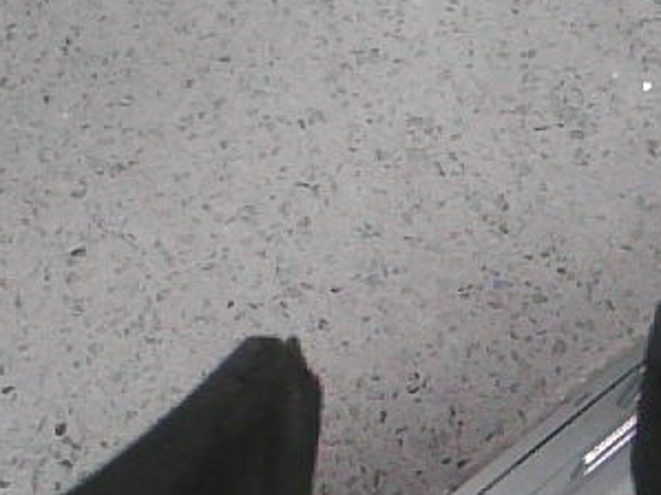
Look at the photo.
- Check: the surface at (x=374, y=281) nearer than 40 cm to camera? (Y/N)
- Y.
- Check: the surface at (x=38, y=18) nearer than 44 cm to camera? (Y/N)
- Y.
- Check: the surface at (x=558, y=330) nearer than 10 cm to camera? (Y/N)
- N.
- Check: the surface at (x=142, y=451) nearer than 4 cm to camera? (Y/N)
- N.
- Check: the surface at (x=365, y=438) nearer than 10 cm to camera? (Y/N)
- N.
